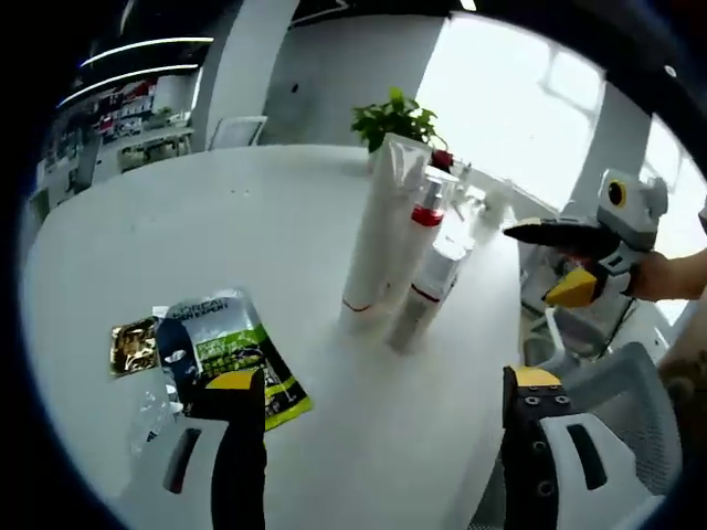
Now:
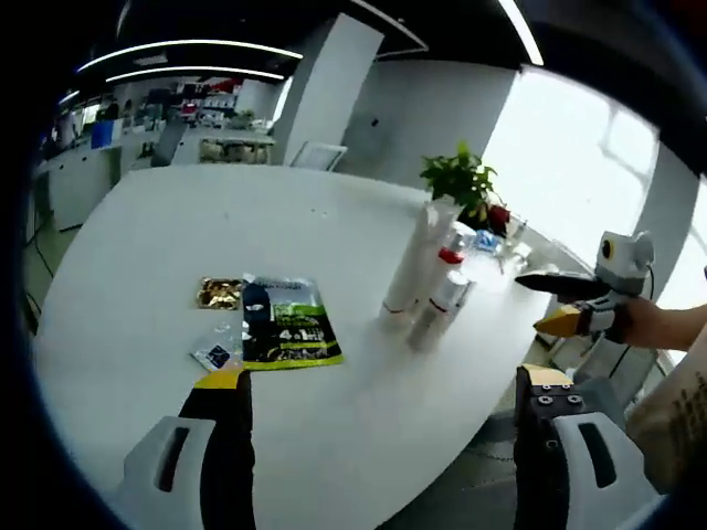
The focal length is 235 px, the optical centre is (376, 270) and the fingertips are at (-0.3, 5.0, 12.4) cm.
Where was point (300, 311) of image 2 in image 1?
[233, 343]
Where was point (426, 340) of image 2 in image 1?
[415, 338]
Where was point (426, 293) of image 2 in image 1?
[402, 273]
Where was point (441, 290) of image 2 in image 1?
[424, 268]
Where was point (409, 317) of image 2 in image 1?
[383, 308]
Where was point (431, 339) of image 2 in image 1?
[420, 334]
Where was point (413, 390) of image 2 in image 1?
[408, 407]
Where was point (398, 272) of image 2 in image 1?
[357, 253]
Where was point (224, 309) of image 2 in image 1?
[143, 370]
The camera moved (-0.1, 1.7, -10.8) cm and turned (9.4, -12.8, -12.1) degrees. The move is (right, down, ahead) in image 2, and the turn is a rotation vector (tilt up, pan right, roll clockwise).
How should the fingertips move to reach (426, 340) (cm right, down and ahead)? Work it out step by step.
Same point in image 1: (415, 338)
Lens distortion: small
Without the rotation = (415, 338) rotated by (-9.4, 12.8, 12.1) degrees = (454, 402)
Parallax in y = 402 - 340 = 62 px
Pixels from centre = 402 - 270 = 132 px
Depth = (focal length · move down - pixels from centre · move ahead) / parallax = (235 · 1.7 - 132 · (-10.8)) / 62 = (399.5 - (-1425.6)) / 62 = 1825.1 / 62 = 29.4 cm
Right of the camera ≈ 6.6 cm
Down from the camera ≈ 9.2 cm
From the fingertips = (right, down, depth) - fingertips = (6.6, 9.2, 29.4) - (-0.3, 5.0, 12.4) = (6.9, 4.2, 17.0) cm
Between the fingers? no
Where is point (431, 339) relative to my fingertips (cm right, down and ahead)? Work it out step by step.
Same point in image 1: (420, 334)
Lens distortion: small
Without the rotation = (420, 334) rotated by (-9.4, 12.8, 12.1) degrees = (461, 399)
Parallax in y = 399 - 339 = 60 px
Pixels from centre = 399 - 270 = 129 px
Depth = (focal length · move down - pixels from centre · move ahead) / parallax = (235 · 1.7 - 129 · (-10.8)) / 60 = (399.5 - (-1393.2)) / 60 = 1792.7 / 60 = 29.9 cm
Right of the camera ≈ 7.3 cm
Down from the camera ≈ 9.2 cm
From the fingertips = (right, down, depth) - fingertips = (7.3, 9.2, 29.9) - (-0.3, 5.0, 12.4) = (7.6, 4.2, 17.5) cm
Between the fingers? no
